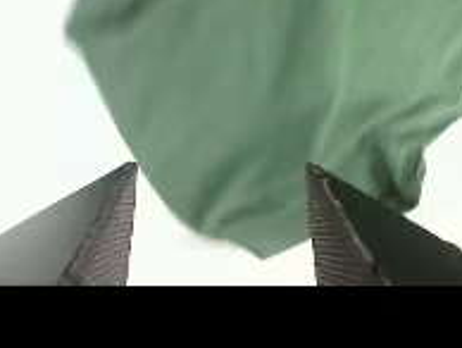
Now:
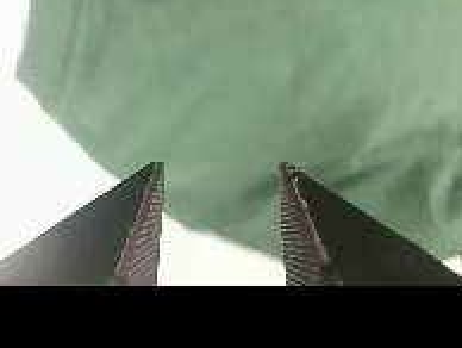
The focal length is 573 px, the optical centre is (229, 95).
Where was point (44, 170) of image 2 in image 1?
[19, 131]
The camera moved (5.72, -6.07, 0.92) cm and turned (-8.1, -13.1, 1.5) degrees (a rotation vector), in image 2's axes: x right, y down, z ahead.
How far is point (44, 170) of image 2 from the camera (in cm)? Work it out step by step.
In image 1: (19, 131)
Lens distortion: small
With the camera's turn undone = (19, 131) rotated by (8.1, 13.1, -1.5) degrees = (158, 53)
Parallax in y = 53 - 170 = -117 px
Pixels from centre = 53 - 95 = -42 px
Depth = (focal length × move down - pixels from centre × move ahead) / parallax = (573 × (-6.07) - (-42) × 0.92) / (-117) = (-3478.11 - (-38.64)) / (-117) = -3439.47 / (-117) = 29.4 cm
